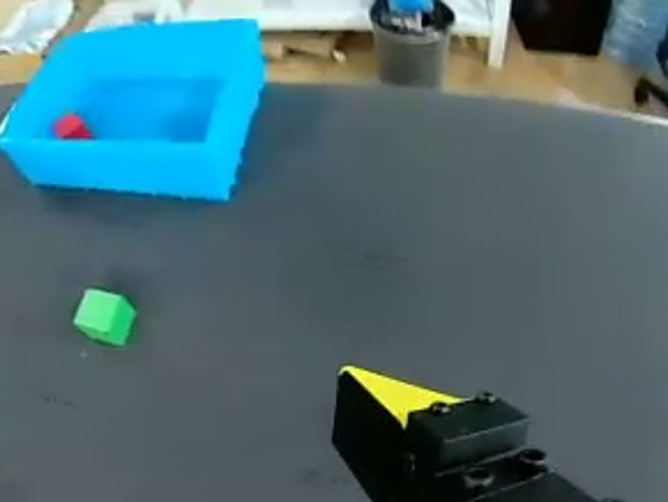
If I'm looking through this camera, how far away is the surface at (275, 72)? About 158.0 centimetres.
Work out how far the surface at (593, 116) is from the camera's viewpoint. About 42.1 centimetres.
What distance is the surface at (56, 28) from the camera at? About 140.0 centimetres.
